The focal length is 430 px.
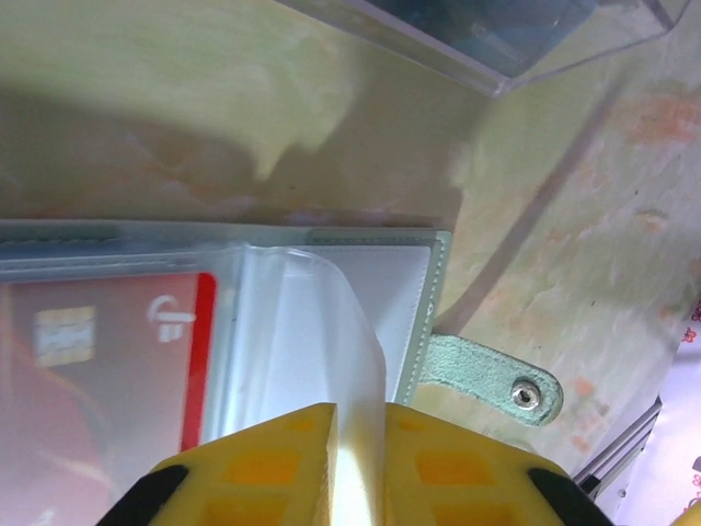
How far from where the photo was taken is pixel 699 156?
0.311 m

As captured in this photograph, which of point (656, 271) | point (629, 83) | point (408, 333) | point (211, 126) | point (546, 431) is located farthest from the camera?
point (656, 271)

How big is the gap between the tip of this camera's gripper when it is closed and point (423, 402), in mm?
94

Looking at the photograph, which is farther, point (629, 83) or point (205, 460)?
point (629, 83)

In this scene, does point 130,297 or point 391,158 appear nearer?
point 130,297

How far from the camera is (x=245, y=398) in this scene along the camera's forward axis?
110 millimetres

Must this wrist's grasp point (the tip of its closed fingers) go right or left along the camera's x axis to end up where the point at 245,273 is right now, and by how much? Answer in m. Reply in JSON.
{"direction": "left", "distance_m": 0.025}

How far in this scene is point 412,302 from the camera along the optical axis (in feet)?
0.477

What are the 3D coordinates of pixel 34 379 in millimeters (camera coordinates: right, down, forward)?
(-56, 21, 75)

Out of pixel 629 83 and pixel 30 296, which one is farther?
pixel 629 83

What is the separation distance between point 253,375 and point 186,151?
5.7 cm

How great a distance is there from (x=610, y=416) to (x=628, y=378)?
4.3 cm

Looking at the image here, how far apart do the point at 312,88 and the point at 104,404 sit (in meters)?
0.081

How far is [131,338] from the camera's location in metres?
0.085

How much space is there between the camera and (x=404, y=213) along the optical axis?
0.438ft

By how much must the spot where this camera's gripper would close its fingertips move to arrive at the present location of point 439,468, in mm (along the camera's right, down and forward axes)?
(14, 4, -25)

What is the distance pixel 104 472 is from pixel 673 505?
76.1cm

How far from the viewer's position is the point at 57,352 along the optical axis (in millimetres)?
76

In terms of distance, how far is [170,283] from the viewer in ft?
0.286

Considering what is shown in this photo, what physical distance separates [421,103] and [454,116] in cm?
1.6

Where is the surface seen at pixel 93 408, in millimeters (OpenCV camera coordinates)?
(-50, 29, 84)

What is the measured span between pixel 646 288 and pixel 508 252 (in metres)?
0.235

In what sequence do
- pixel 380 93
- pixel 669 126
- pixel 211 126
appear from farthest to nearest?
pixel 669 126 → pixel 380 93 → pixel 211 126

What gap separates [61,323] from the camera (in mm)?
76

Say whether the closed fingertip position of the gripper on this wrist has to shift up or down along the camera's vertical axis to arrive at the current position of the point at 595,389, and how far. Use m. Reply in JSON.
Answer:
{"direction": "down", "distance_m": 0.073}

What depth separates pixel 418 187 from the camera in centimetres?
13.4

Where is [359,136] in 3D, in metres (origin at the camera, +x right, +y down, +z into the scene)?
(0.002, -0.033, 0.113)
